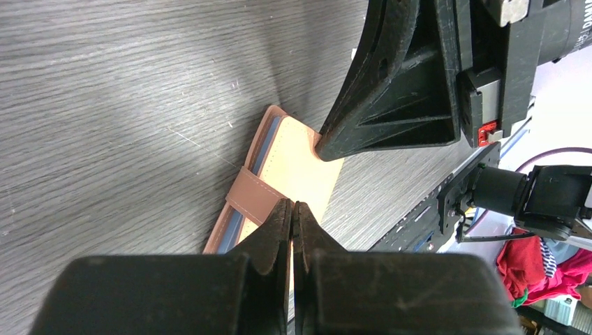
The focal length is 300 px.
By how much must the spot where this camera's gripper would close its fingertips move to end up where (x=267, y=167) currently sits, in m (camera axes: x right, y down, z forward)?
(-0.014, -0.019, 0.022)

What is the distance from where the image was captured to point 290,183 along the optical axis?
0.183 m

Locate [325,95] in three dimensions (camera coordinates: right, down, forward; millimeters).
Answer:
(21, -53, 218)

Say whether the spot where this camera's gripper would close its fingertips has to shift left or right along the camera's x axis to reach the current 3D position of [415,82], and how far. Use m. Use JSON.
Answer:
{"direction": "right", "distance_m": 0.059}

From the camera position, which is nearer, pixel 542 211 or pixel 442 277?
pixel 442 277

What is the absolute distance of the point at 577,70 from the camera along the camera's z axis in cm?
53.6

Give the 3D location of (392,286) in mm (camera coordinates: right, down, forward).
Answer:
(10, 12, 32)

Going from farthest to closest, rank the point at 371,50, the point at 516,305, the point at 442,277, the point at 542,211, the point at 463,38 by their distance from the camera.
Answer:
the point at 516,305 → the point at 542,211 → the point at 371,50 → the point at 463,38 → the point at 442,277

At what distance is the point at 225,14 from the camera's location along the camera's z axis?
0.512 feet

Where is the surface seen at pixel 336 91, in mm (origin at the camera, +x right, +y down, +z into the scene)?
(30, -58, 224)

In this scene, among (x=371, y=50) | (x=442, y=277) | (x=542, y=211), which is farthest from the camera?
(x=542, y=211)

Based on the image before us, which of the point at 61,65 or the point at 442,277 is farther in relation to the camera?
the point at 61,65

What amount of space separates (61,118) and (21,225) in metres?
0.046

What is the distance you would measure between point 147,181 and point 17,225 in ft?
0.169

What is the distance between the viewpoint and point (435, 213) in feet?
1.318

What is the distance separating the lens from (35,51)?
0.112m

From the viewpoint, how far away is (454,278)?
1.27 inches

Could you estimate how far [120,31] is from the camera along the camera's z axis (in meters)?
0.128

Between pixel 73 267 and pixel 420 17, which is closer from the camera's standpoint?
pixel 73 267

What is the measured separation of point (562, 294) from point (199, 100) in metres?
1.044

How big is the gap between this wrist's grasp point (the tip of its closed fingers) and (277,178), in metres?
0.031

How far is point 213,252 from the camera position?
17.8 cm

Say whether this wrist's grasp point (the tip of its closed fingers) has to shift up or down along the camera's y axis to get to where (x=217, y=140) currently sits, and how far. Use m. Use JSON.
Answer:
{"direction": "up", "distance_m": 0.034}

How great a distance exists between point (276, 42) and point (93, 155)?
11.6 centimetres

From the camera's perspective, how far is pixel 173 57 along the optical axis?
0.145 meters

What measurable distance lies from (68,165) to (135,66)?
0.170ft

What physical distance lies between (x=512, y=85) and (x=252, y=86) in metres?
0.126
